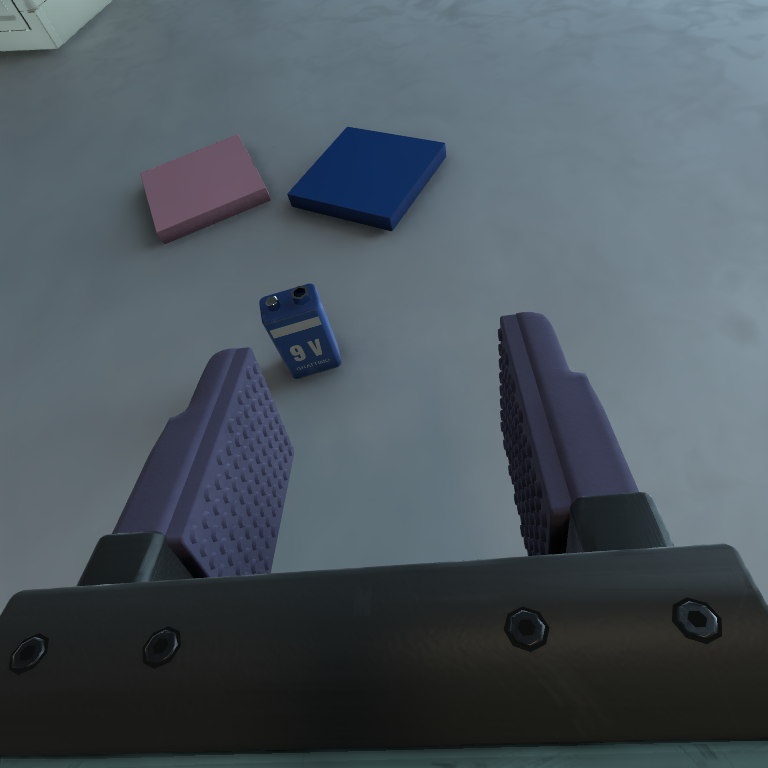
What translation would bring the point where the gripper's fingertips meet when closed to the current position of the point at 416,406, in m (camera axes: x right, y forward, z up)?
(0.015, 0.114, -0.009)

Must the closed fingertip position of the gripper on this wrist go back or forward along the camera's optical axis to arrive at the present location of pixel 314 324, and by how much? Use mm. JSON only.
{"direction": "forward", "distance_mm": 104}

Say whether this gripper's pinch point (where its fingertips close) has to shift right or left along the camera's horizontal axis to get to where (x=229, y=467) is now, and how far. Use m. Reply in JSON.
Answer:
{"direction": "left", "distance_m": 0.030}

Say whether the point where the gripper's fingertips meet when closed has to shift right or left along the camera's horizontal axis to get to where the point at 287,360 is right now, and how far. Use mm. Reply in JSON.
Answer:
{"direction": "left", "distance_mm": 46}

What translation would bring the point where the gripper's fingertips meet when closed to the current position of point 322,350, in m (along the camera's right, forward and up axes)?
(-0.030, 0.120, 0.018)

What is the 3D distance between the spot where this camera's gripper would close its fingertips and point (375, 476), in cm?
10.5

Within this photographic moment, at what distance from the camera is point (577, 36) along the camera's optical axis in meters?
0.40

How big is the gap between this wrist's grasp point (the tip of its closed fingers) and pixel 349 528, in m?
0.11

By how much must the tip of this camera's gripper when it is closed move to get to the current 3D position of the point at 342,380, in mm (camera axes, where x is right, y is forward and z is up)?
(-21, 129, 4)

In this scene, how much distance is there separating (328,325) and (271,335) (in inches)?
1.09

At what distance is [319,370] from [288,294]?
4.4 centimetres

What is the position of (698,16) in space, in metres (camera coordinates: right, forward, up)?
(0.234, 0.389, 0.273)

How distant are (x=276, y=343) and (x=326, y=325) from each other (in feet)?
0.08

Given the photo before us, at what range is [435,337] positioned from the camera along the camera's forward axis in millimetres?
265

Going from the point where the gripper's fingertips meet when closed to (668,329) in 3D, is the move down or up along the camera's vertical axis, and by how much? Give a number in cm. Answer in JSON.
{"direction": "up", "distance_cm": 2.7}

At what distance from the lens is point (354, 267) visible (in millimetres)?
303

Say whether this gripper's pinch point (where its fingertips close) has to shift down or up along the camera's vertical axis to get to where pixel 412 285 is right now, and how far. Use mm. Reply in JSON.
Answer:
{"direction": "up", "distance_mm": 56}

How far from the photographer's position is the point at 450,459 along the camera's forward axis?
0.747 ft

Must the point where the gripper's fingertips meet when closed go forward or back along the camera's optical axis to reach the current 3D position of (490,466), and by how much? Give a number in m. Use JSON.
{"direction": "forward", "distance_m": 0.092}

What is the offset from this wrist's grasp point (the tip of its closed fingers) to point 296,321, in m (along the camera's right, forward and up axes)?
(-0.039, 0.100, 0.029)
